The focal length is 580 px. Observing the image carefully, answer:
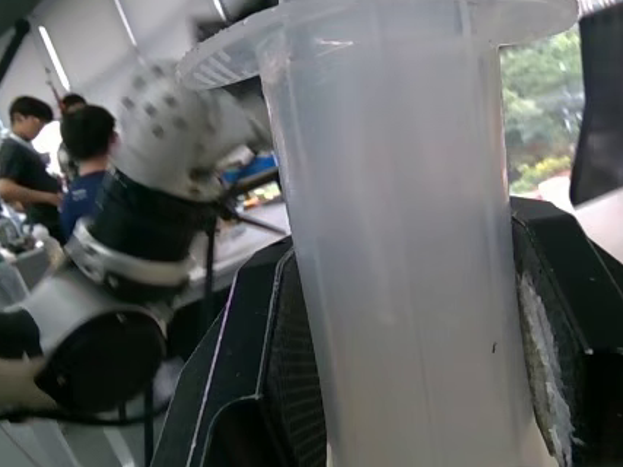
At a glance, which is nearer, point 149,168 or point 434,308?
point 434,308

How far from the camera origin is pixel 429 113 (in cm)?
7.5

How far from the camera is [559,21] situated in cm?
8.2

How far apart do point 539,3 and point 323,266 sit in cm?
4.6

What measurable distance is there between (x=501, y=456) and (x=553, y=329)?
0.094 feet

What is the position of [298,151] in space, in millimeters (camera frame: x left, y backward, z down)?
(2, -80, -12)

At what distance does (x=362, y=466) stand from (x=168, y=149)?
9.38 inches

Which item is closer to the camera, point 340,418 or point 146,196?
point 340,418

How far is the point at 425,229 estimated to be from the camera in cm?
7.8

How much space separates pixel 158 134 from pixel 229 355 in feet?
0.801

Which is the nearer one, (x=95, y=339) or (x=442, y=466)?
(x=442, y=466)

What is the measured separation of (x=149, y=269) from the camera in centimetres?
31.4

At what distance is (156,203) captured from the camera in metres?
0.298

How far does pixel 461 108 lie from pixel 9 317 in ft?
0.996

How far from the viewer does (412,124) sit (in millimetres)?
75

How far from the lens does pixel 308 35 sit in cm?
7.5

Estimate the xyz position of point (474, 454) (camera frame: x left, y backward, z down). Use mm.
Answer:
(-24, -84, 32)

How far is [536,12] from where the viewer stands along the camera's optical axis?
3.03 inches

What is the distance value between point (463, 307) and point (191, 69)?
2.04 inches

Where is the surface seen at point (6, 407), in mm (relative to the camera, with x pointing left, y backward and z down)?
(157, -311, 90)

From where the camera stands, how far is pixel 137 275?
31.4 centimetres
